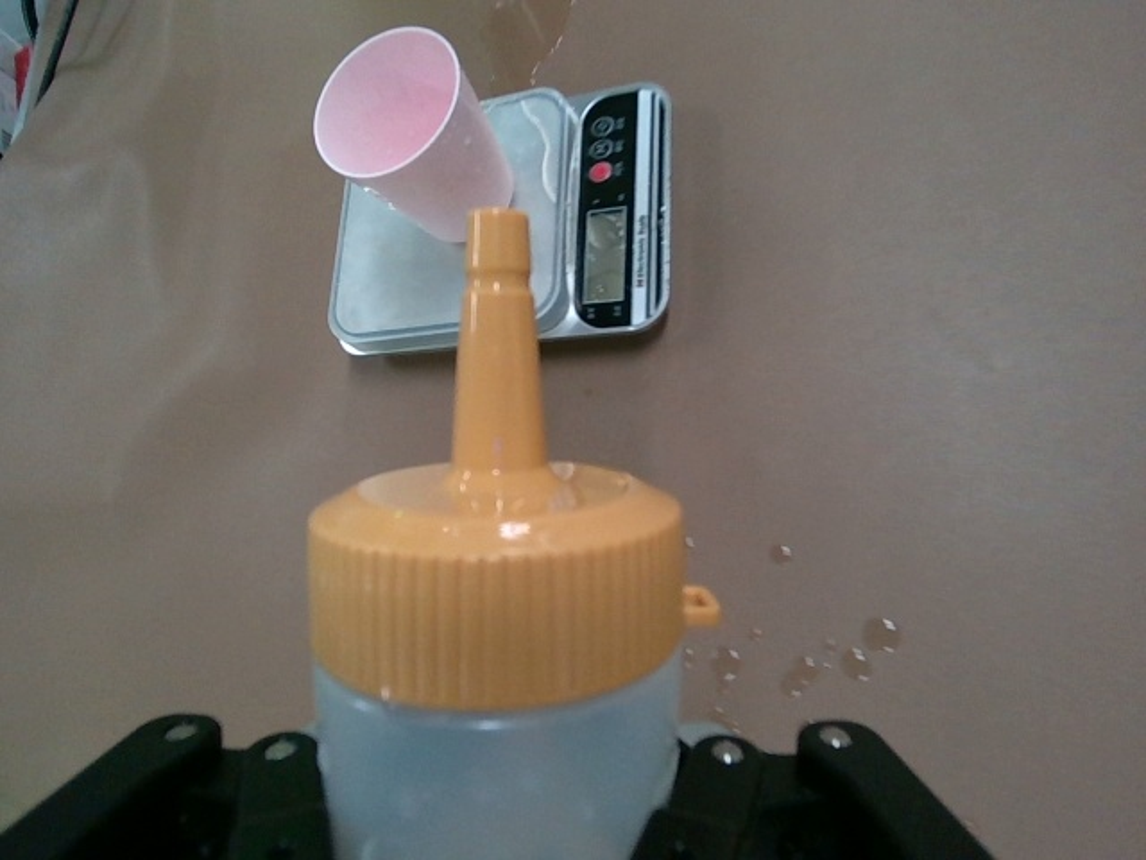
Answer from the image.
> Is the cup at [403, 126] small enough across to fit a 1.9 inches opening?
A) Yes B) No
B
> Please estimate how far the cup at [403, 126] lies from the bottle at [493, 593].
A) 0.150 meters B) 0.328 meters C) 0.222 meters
B
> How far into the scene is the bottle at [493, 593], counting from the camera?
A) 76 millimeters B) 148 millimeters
A
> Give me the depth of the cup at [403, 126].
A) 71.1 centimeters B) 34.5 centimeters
B
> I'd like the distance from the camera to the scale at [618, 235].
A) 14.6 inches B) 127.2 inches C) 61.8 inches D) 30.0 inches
A
